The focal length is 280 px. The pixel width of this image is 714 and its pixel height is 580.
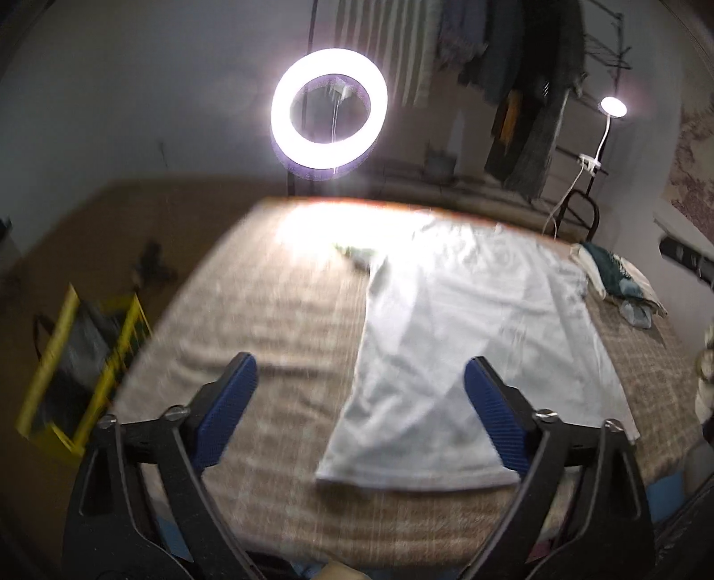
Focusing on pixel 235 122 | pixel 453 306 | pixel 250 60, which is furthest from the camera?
pixel 235 122

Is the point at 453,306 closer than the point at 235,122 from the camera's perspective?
Yes

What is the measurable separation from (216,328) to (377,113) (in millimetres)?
541

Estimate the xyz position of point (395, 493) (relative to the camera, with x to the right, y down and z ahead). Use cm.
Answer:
(3.2, 18.5, 18.6)

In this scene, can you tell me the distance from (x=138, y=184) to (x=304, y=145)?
2.095m

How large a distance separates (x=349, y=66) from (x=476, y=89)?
110.2 cm

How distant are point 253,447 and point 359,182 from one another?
1.070 metres

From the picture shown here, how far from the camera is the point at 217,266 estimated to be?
423 millimetres

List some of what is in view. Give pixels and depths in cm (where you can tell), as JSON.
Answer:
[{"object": "yellow-edged bag", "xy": [80, 357]}, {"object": "lit ring light", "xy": [328, 109]}, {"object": "white T-shirt", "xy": [469, 335], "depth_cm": 31.6}, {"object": "checked bed cover", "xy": [267, 312], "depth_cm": 34.8}]

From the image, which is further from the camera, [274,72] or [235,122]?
[235,122]

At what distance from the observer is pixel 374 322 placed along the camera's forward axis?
340mm

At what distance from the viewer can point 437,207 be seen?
4.671 ft

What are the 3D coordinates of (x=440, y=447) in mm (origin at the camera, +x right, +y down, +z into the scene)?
(77, 155, 215)

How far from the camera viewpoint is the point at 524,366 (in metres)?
0.281

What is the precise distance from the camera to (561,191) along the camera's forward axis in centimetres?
133.9

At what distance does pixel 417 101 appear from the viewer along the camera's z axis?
892mm

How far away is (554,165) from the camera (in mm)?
1261

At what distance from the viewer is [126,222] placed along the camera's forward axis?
3.743ft
